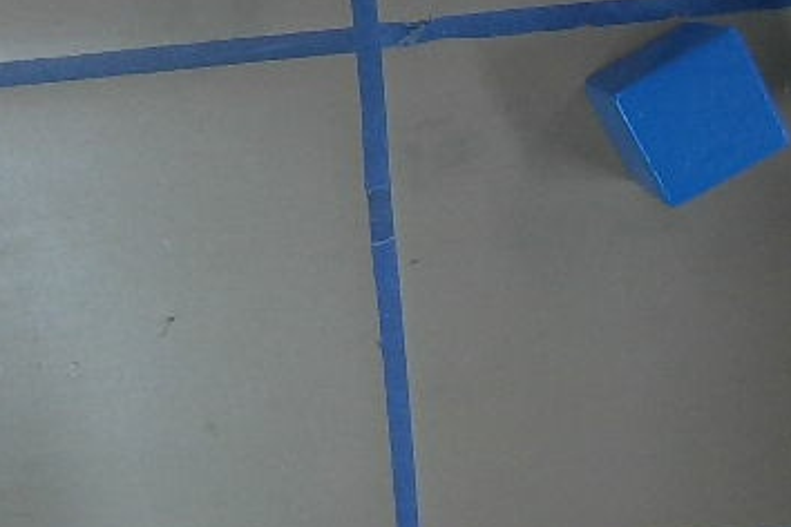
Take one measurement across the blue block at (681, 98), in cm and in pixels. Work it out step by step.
True size ≈ 5.9 cm
Edges: (652, 43), (725, 179)
Size in pixels = sqrt((725 - 652)^2 + (179 - 43)^2) = 154 px
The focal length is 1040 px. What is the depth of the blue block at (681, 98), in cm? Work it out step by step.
Depth = focal length * true size / size in pixels = 1040 * 5.9 / 154 = 39.8 cm
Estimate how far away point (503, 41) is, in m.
0.414
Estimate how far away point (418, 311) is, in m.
0.441
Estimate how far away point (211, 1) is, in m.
0.411
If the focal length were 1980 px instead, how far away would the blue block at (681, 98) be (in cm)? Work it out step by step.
Depth = focal length * true size / size in pixels = 1980 * 5.9 / 154 = 75.9 cm
